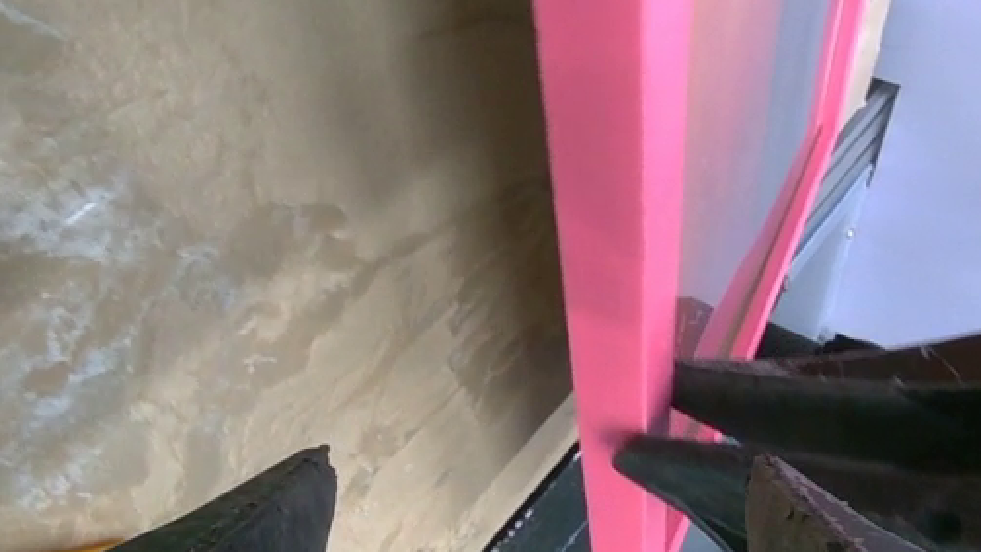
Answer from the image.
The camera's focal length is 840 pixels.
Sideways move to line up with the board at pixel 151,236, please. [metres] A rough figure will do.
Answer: left by 0.08
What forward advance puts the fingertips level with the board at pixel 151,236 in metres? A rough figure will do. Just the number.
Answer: 0.04
